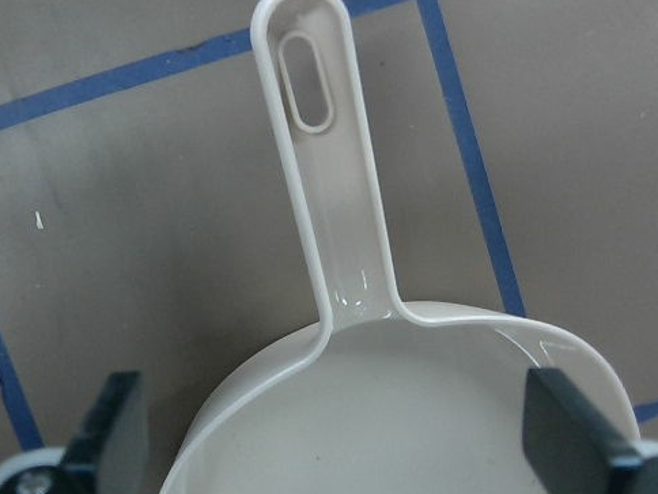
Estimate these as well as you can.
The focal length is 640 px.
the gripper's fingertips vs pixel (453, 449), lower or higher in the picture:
higher
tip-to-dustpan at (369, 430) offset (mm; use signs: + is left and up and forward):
(-24, -91, 132)
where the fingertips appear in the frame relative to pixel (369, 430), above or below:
above
